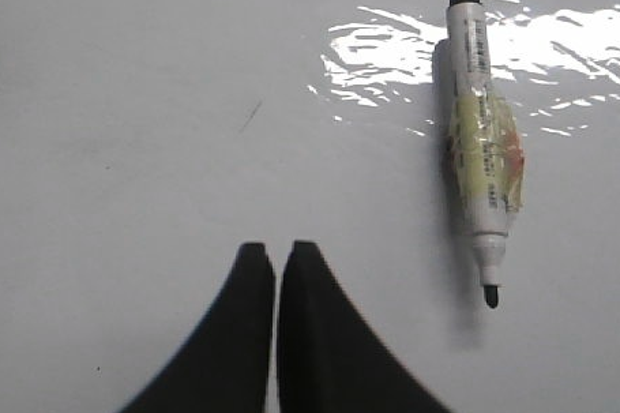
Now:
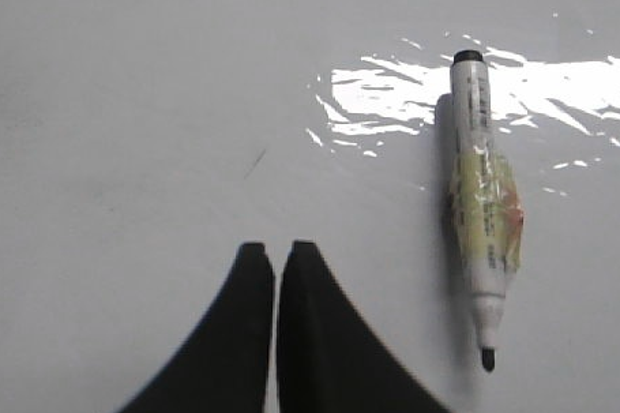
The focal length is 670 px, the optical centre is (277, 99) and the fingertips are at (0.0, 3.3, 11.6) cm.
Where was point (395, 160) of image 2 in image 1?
[393, 107]
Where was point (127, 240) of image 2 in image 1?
[125, 197]
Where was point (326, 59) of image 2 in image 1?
[321, 10]
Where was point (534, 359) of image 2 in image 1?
[539, 294]
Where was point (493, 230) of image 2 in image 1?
[493, 170]
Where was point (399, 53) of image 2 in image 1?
[396, 2]
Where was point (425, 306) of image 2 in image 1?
[427, 247]
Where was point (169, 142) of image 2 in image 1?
[163, 98]
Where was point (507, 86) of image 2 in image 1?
[507, 30]
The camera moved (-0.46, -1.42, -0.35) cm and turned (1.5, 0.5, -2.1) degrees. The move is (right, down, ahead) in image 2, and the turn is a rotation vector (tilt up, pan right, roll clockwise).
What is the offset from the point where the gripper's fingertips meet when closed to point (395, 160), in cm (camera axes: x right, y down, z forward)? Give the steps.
In image 1: (393, 107)
Lens distortion: small
Without the rotation = (393, 107) rotated by (-1.5, -0.5, 2.1) degrees = (386, 129)
Parallax in y = 129 - 160 = -31 px
Pixels from centre = 129 - 99 = 30 px
Depth = (focal length × move down - pixels from centre × move ahead) / parallax = (670 × (-1.42) - 30 × (-0.35)) / (-31) = (-951.4 - (-10.5)) / (-31) = -940.9 / (-31) = 30.4 cm
Right of the camera = (x - centre x) × depth / focal length = (395 - 277) × 30.4 / 670 = 5.4 cm
Down from the camera = (y - centre y) × depth / focal length = (160 - 99) × 30.4 / 670 = 2.8 cm
Offset = (right, down, depth) - fingertips = (5.4, 2.8, 30.4) - (0.0, 3.3, 11.6) = (5.4, -0.5, 18.8) cm
Between the fingers? no
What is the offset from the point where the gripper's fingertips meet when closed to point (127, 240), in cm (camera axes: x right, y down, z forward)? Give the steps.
In image 1: (125, 197)
Lens distortion: small
Without the rotation = (125, 197) rotated by (-1.5, -0.5, 2.1) degrees = (114, 209)
Parallax in y = 209 - 240 = -31 px
Pixels from centre = 209 - 99 = 110 px
Depth = (focal length × move down - pixels from centre × move ahead) / parallax = (670 × (-1.42) - 110 × (-0.35)) / (-31) = (-951.4 - (-38.5)) / (-31) = -912.9 / (-31) = 29.4 cm
Right of the camera = (x - centre x) × depth / focal length = (127 - 277) × 29.4 / 670 = -6.6 cm
Down from the camera = (y - centre y) × depth / focal length = (240 - 99) × 29.4 / 670 = 6.2 cm
Offset = (right, down, depth) - fingertips = (-6.6, 6.2, 29.4) - (0.0, 3.3, 11.6) = (-6.6, 2.9, 17.8) cm
Between the fingers? no
